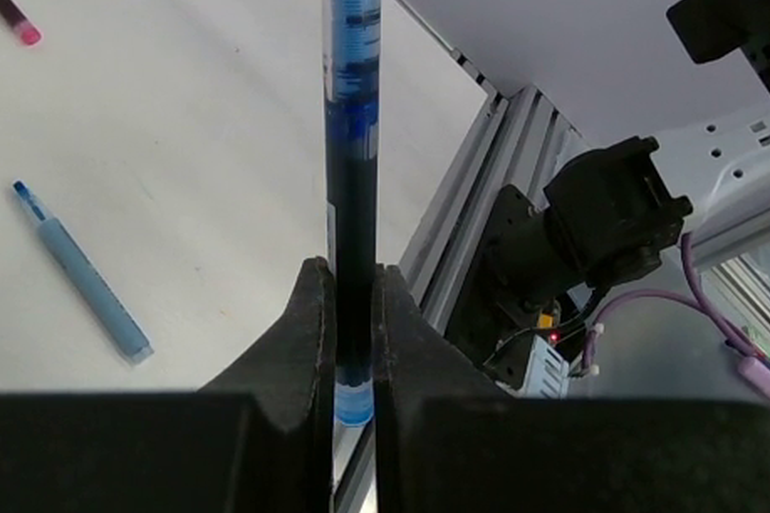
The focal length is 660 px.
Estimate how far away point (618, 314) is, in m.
0.620
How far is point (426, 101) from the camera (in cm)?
60.4
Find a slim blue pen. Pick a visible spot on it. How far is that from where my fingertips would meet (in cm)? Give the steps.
Where the fingertips would meet: at (363, 284), depth ≈ 14.9 cm
Slim blue pen: at (113, 317), depth ≈ 30.6 cm
Forward = object depth - fingertip depth = 30.6 - 14.9 = 15.7 cm
Right of the fingertips ≈ -12.0 cm
Down from the fingertips ≈ 3.7 cm
Total distance = sqrt(forward^2 + right^2 + down^2) = sqrt(15.7^2 + (-12.0)^2 + 3.7^2) = 20.1 cm
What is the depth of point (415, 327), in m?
0.104
